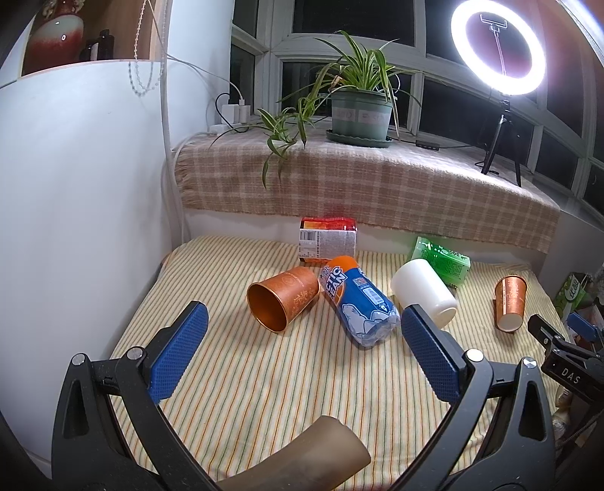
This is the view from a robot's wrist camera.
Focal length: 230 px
The camera depth at the surface at [445, 408] is 19 centimetres.
From the viewpoint of this photo, the surface at [227, 224] is 48 centimetres away.
As far as I can tell, the surface at [279, 234] is 47 centimetres from the camera.
Relative to the camera, the surface at [307, 188] sits at a depth of 41 centimetres.
Looking at the surface at [224, 102] and the surface at [307, 322], what sits nearer the lens is the surface at [307, 322].
The surface at [241, 68] lies at roughly 79 centimetres from the camera.
As the crow flies, the surface at [307, 322] to the surface at [279, 234] is 21 centimetres.
